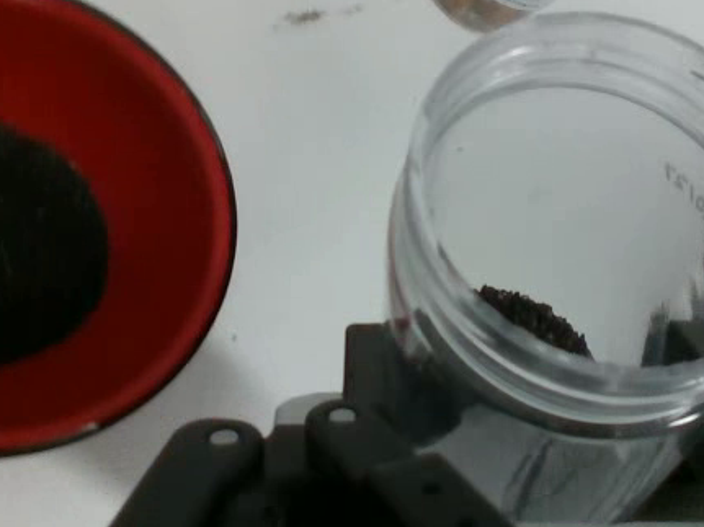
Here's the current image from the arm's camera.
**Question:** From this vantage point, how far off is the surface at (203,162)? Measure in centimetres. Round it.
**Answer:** Looks like 35 centimetres.

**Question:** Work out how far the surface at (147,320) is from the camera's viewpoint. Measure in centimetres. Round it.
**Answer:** About 35 centimetres.

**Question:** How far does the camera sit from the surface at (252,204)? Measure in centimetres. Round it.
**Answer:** I'd estimate 42 centimetres.

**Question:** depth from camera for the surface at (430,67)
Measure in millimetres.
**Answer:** Around 470 millimetres.

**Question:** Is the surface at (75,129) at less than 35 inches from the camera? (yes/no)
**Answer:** Yes.

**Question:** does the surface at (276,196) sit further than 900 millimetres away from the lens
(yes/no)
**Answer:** No.

